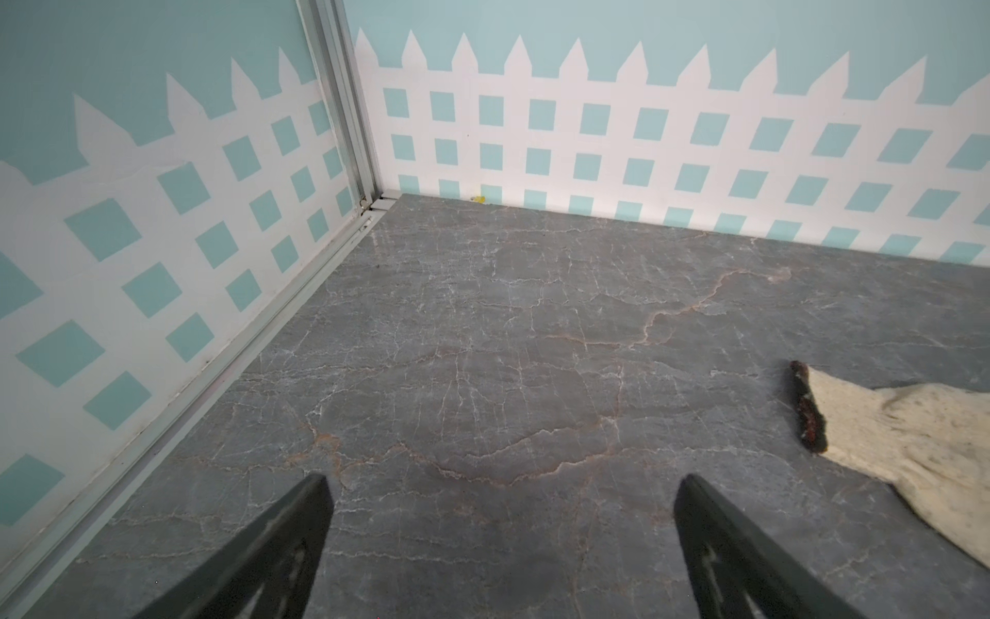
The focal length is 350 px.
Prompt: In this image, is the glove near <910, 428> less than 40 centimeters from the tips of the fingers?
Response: yes

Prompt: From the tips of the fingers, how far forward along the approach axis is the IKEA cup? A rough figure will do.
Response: no IKEA cup visible

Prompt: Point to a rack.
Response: not in view

